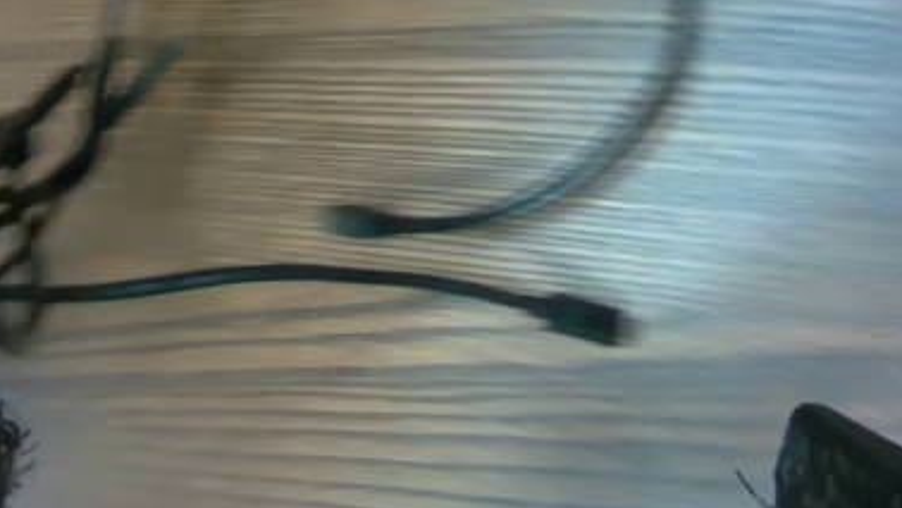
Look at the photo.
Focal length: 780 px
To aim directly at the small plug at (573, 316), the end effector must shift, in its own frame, down.
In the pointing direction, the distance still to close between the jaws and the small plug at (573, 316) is 129 mm.
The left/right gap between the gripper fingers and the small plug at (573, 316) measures 52 mm to the right.
